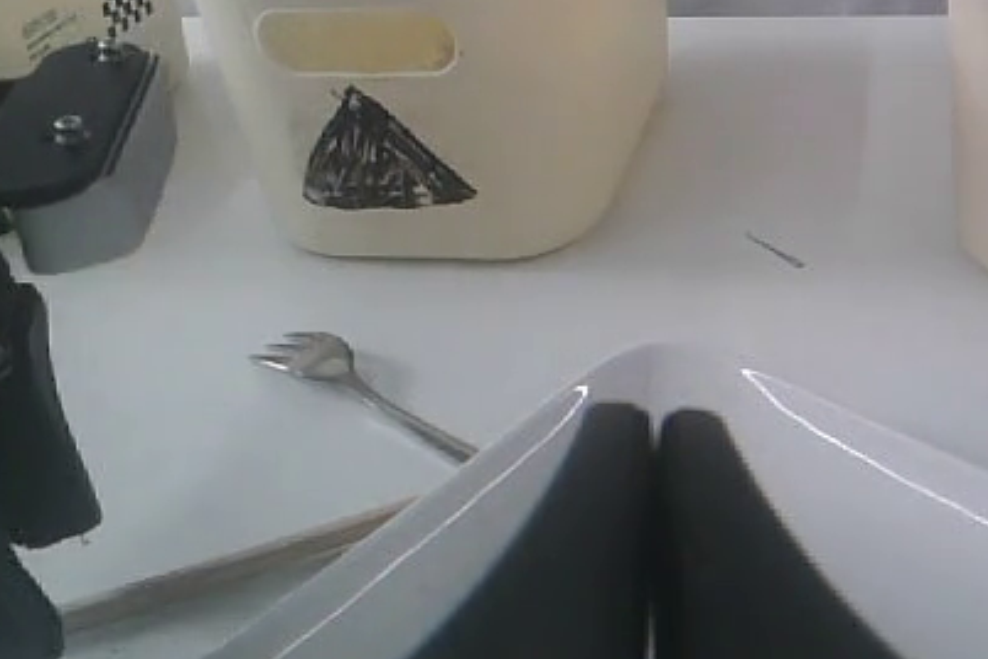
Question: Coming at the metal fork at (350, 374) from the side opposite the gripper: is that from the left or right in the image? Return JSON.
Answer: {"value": "left"}

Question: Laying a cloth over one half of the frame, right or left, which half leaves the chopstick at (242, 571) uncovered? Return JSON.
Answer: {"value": "right"}

